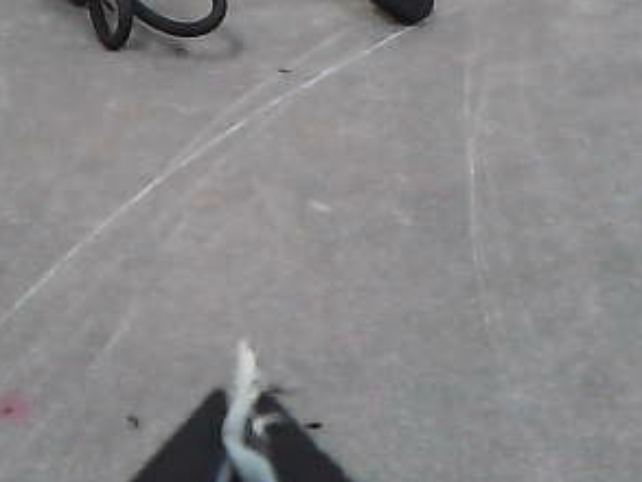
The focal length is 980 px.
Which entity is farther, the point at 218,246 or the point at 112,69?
the point at 112,69

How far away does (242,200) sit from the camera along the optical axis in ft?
1.27

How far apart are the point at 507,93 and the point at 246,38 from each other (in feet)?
0.45

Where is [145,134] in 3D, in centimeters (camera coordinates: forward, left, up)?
(42.1, 7.6, 4.6)

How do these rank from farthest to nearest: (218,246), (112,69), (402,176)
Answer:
(112,69), (402,176), (218,246)

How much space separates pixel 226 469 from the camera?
0.10 meters

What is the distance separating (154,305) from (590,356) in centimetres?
14.5

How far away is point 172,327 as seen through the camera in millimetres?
321

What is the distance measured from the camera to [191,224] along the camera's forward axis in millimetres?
370

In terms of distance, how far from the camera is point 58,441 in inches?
10.83

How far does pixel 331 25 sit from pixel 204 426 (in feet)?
1.49

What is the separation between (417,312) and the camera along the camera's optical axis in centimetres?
34.2

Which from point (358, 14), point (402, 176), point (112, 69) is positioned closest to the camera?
point (402, 176)

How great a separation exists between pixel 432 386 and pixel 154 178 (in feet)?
0.48

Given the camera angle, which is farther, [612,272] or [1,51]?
[1,51]

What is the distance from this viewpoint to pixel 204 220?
1.227 feet

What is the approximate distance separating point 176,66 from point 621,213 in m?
0.22

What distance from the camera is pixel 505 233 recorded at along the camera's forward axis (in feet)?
1.28

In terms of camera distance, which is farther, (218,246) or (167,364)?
(218,246)

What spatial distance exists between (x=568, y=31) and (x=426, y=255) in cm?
25.1

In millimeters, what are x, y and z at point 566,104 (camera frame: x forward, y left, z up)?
(490, -119, 67)

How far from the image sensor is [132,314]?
1.063 feet

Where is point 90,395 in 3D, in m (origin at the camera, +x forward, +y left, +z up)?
(0.291, 0.069, -0.046)
